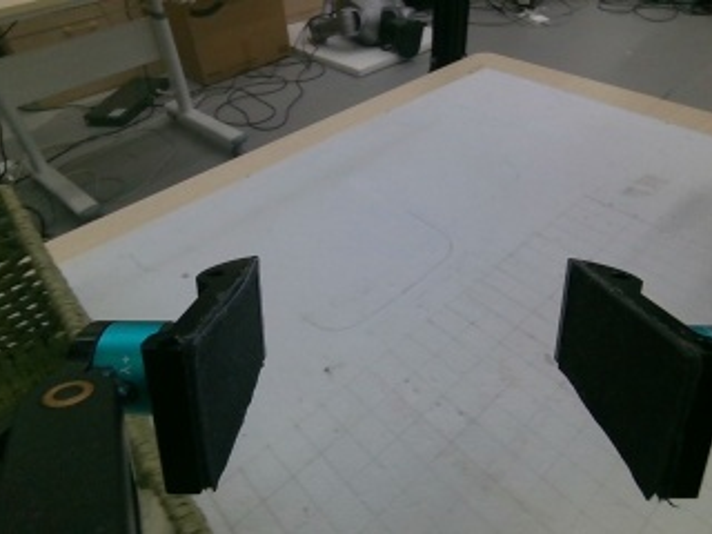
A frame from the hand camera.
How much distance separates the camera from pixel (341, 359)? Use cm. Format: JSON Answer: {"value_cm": 32.4}
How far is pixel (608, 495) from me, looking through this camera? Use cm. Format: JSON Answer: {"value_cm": 25.0}
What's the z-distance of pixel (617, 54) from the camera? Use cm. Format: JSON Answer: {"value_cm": 233.3}
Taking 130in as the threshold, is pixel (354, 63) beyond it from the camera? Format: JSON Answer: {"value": false}
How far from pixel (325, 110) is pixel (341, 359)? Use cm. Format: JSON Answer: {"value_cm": 187.9}
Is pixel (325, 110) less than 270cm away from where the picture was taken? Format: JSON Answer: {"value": true}
